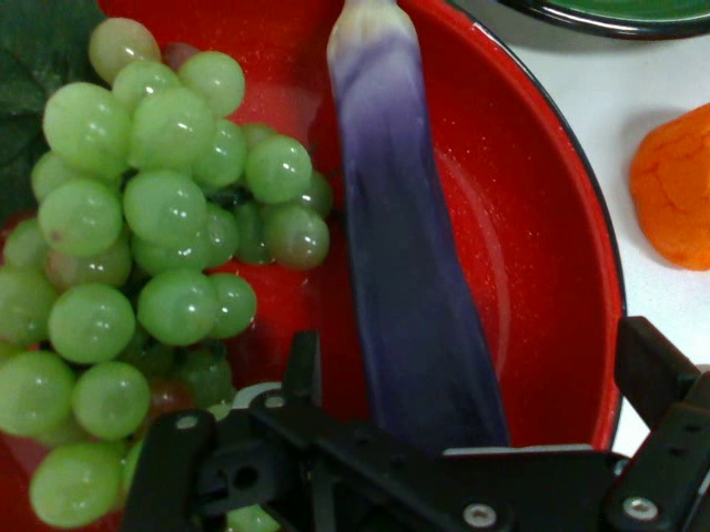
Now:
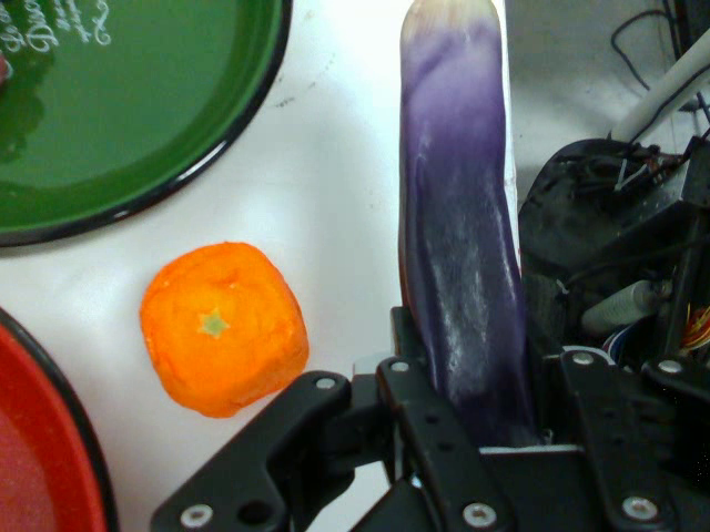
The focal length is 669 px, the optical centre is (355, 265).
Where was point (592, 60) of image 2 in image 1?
out of view
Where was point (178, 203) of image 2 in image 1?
[680, 44]
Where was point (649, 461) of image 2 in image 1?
on the gripper
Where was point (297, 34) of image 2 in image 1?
out of view
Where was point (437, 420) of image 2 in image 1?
on the gripper
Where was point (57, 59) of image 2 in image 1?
out of view
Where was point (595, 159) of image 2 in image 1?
out of view
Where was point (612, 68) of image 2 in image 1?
out of view
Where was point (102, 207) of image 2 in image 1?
[663, 18]
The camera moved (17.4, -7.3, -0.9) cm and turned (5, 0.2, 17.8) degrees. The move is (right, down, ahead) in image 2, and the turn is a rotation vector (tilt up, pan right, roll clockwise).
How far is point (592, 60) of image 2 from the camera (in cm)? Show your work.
Match in image 1: out of view, so can't triangulate
Depth ≈ 100.0 cm
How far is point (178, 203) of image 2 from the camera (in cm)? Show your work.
Match in image 1: (680, 44)
Lens distortion: small
With the camera's turn undone = (680, 44) rotated by (-5, -0.2, -17.8) degrees = (596, 22)
Parallax in x = 596 − 178 = 418 px
Pixels from centre = 596 − 355 = 241 px
Depth = (focal length × move right − pixels from centre × move ahead) / parallax = (669 × 17.4 − 241 × (-0.9)) / 418 = (11640.6 − (-216.9)) / 418 = 11857.5 / 418 = 28.4 cm
